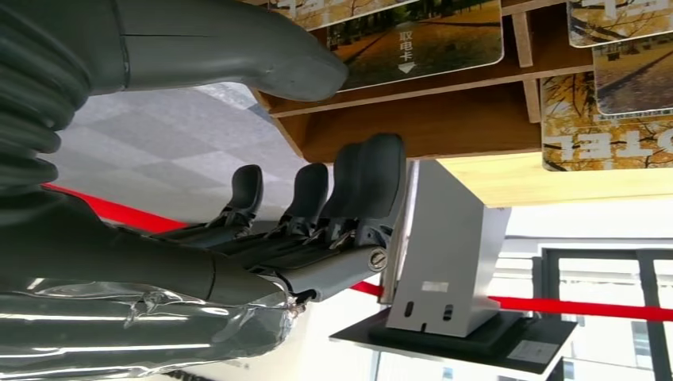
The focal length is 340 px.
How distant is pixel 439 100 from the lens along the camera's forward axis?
0.147 metres

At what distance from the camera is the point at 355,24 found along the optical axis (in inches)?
4.64

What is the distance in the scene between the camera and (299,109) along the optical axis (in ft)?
0.471
